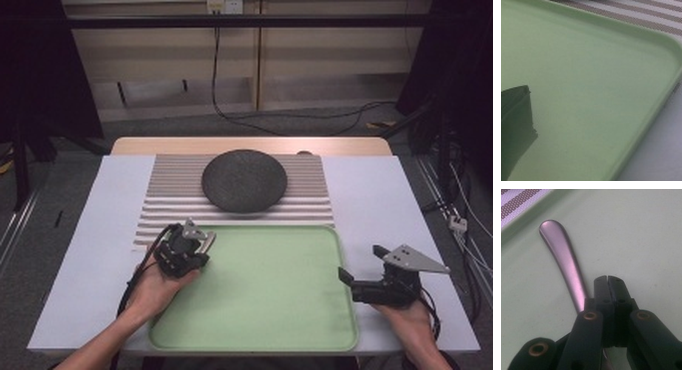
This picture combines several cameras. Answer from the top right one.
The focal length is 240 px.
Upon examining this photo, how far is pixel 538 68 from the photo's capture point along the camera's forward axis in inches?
8.02

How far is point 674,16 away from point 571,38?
106mm

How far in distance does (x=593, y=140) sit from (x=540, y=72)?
0.08 metres

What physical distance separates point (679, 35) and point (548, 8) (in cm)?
14.2

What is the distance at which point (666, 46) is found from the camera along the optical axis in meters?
0.19

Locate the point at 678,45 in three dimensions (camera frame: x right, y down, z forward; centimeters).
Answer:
(6.9, -3.6, 18.6)

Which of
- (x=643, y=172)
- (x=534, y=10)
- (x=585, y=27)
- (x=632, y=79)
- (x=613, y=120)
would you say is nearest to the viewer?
(x=643, y=172)

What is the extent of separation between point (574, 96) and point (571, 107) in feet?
0.03

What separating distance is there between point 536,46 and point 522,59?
2.0 centimetres

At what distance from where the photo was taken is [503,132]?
0.08 m

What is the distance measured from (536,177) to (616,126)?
0.05 m

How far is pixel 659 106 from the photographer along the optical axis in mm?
150

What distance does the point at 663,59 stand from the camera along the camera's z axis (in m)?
0.19

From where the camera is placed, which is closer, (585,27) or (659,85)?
(659,85)

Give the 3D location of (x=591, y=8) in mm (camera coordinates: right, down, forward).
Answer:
(0, -91, 267)

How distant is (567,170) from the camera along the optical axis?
0.461 ft

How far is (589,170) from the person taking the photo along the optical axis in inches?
5.44

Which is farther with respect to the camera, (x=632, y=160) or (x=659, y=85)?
(x=659, y=85)

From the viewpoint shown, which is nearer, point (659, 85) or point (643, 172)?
point (643, 172)

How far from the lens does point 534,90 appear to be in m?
0.19

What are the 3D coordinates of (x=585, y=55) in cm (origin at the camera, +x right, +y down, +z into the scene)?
(-0.5, -3.0, 20.8)

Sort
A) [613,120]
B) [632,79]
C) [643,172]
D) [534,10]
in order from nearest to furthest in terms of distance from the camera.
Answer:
[643,172]
[613,120]
[632,79]
[534,10]

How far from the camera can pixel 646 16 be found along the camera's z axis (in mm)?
242
